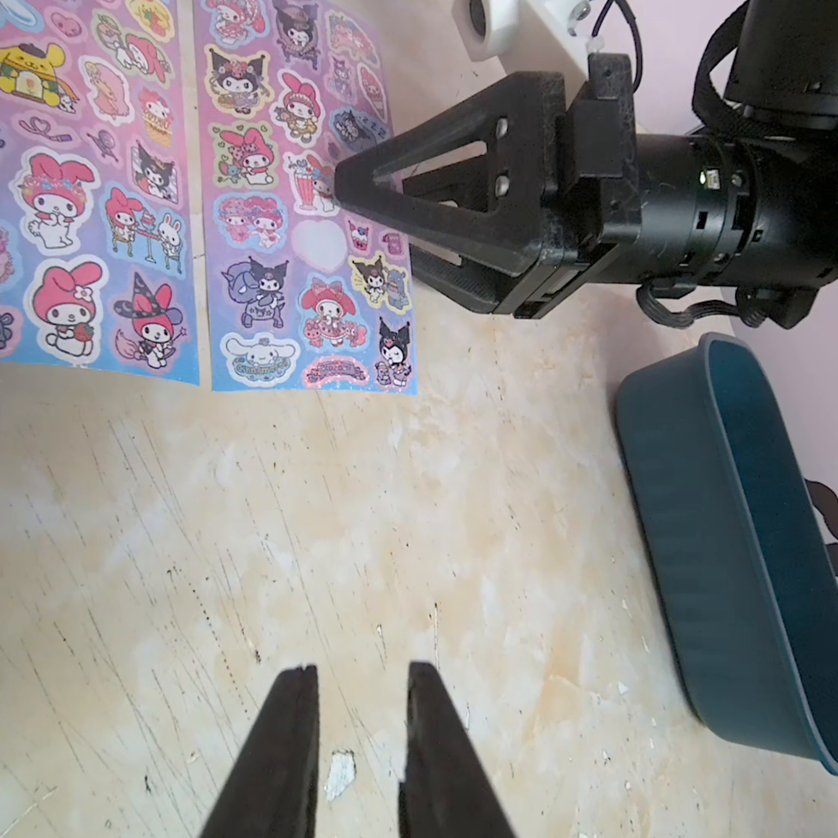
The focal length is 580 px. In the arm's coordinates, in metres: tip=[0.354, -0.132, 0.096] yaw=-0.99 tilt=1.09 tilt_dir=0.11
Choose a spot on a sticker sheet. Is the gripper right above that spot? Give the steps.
Sticker sheet: at (307, 269)
Spot straight below the gripper: (145, 687)
Offset right in the image ≈ 0.041 m
Offset up in the image ≈ 0.138 m
Image right, in the arm's axes = (cos(yaw), sin(yaw)) = (cos(-0.99), sin(-0.99)) = (0.549, -0.836)
Image up, in the arm's axes = (-sin(yaw), cos(yaw)) = (0.836, 0.549)
Move = offset right * image right + offset up * image up = 0.041 * (0.549, -0.836) + 0.138 * (0.836, 0.549) = (0.138, 0.041) m
Target = tip + move = (0.354, -0.132) + (0.138, 0.041) = (0.492, -0.091) m
Distance to move = sqrt(0.138^2 + 0.041^2) = 0.144 m
Lined up (within 0.02 m)? 0.144 >= 0.02, so no
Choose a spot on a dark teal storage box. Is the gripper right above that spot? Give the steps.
Dark teal storage box: at (735, 543)
Spot straight below the gripper: (145, 687)
Offset right in the image ≈ 0.312 m
Offset up in the image ≈ 0.062 m
Image right, in the arm's axes = (cos(yaw), sin(yaw)) = (cos(-0.99), sin(-0.99)) = (0.549, -0.836)
Image up, in the arm's axes = (-sin(yaw), cos(yaw)) = (0.836, 0.549)
Move = offset right * image right + offset up * image up = 0.312 * (0.549, -0.836) + 0.062 * (0.836, 0.549) = (0.223, -0.227) m
Target = tip + move = (0.354, -0.132) + (0.223, -0.227) = (0.577, -0.359) m
Distance to move = sqrt(0.223^2 + (-0.227)^2) = 0.318 m
Lined up (within 0.02 m)? 0.318 >= 0.02, so no
